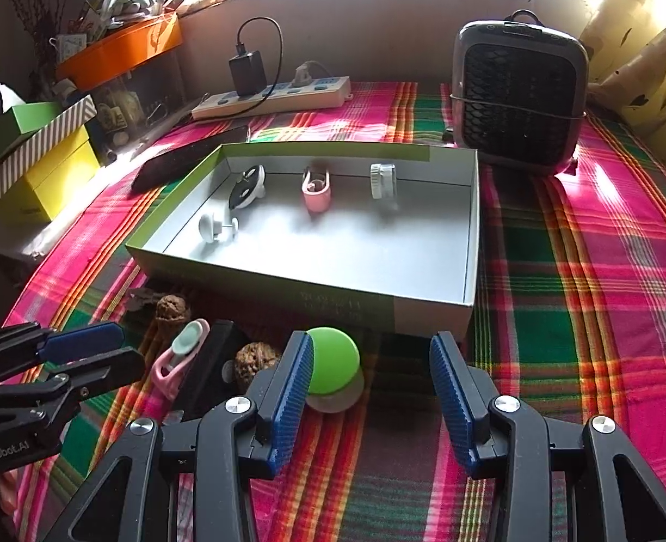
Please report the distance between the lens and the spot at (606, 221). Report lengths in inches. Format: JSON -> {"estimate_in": 8.0}
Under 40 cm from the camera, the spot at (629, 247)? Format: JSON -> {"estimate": true}
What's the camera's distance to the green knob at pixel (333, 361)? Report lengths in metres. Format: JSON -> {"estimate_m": 0.142}
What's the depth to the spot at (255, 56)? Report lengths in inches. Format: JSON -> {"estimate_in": 16.6}
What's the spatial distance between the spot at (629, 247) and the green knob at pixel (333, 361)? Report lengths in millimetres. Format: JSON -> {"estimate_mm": 237}
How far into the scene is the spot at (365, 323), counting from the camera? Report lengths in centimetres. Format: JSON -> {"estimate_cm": 18.0}
